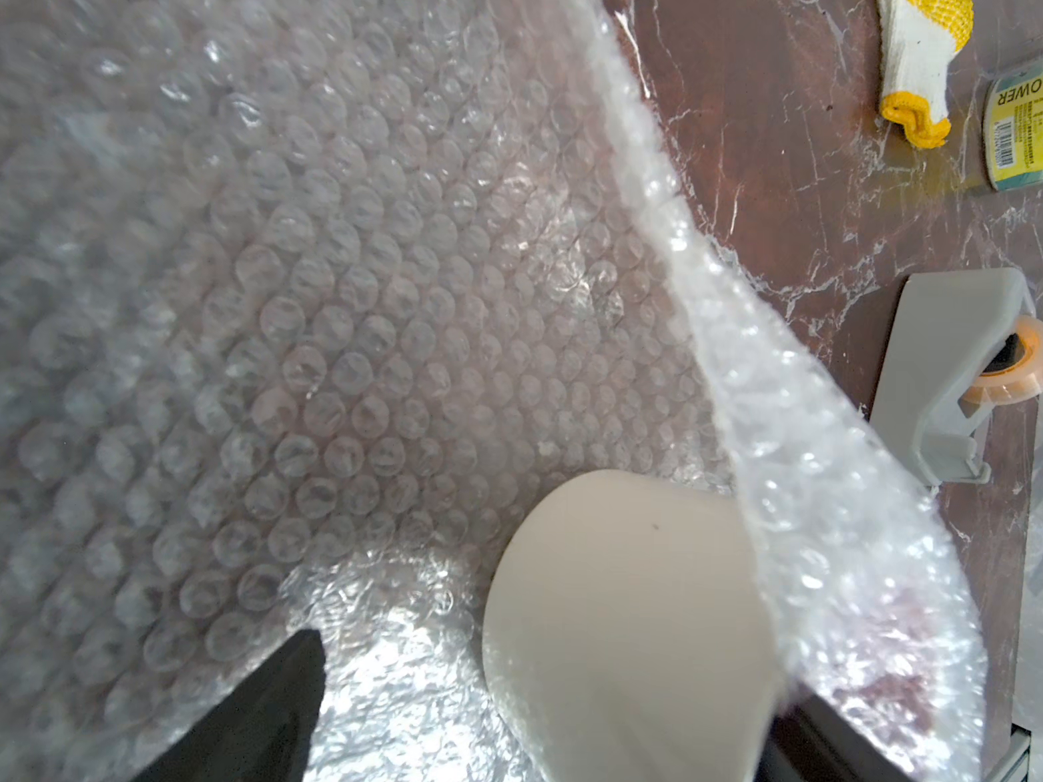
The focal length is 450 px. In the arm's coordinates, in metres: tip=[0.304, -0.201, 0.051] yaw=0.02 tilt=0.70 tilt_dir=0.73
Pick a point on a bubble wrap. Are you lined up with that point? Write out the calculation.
Bubble wrap: at (306, 279)
Spot straight below the gripper: (445, 580)
Error right in the image ≈ -0.034 m
Error up in the image ≈ 0.076 m
Image right, in the arm's axes = (cos(yaw), sin(yaw)) = (cos(0.02), sin(0.02)) = (1.000, 0.020)
Image up, in the arm's axes = (-sin(yaw), cos(yaw)) = (-0.020, 1.000)
Move = error right × image right + error up × image up = -0.034 × (1.000, 0.020) + 0.076 × (-0.020, 1.000) = (-0.036, 0.075) m
Goal = tip + move = (0.304, -0.201) + (-0.036, 0.075) = (0.268, -0.126) m
Length of the move = √((-0.036)² + 0.075²) = 0.083 m
Lined up (within 0.02 m)? 0.083 ≥ 0.02, so no
